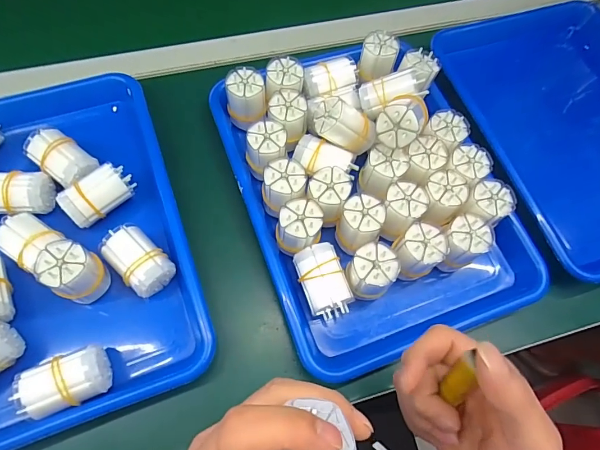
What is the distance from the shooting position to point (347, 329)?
1.190 feet

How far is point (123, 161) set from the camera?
425 millimetres

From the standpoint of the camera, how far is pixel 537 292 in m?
0.367

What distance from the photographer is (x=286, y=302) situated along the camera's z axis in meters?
0.349

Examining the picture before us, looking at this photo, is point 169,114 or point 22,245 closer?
point 22,245

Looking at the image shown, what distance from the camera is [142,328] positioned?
0.368 meters

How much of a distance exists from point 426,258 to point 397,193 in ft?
0.207

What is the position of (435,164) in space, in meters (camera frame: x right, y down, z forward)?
(0.128, -0.057, 0.373)

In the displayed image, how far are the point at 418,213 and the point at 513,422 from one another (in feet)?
0.608

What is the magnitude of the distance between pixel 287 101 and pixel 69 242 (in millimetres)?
229

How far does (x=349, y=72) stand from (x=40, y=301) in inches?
15.13

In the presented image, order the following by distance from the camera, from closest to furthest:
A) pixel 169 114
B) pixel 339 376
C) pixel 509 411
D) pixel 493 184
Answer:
1. pixel 509 411
2. pixel 339 376
3. pixel 493 184
4. pixel 169 114

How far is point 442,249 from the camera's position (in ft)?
1.107

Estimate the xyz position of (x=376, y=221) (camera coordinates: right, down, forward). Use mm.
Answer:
(66, -3, 344)

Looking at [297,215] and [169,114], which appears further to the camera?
[169,114]

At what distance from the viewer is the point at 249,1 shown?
108.5 cm

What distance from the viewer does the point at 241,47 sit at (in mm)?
498

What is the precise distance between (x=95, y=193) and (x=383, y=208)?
0.854 feet

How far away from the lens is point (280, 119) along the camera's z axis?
382mm

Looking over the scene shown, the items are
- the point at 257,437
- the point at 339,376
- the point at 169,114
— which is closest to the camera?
the point at 257,437

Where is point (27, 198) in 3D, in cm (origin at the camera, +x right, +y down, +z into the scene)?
(-24.6, -2.4, 35.9)

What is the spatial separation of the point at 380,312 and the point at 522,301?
5.05 inches
